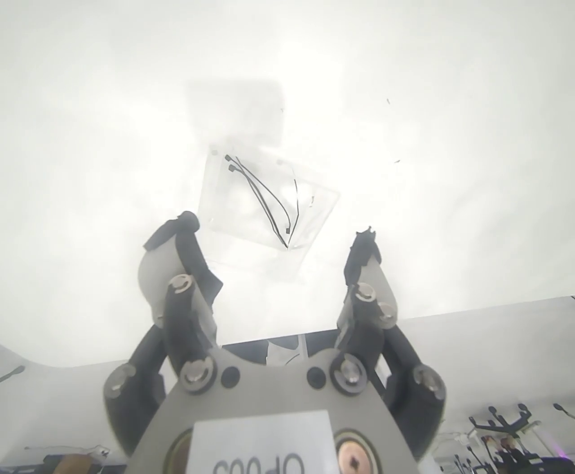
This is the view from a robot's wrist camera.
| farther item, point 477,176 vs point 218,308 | point 218,308 |
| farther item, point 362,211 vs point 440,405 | point 362,211 |
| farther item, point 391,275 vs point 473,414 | point 473,414 |
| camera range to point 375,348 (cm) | 7 |
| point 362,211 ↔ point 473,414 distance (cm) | 366 |
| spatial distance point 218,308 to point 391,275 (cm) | 22 |
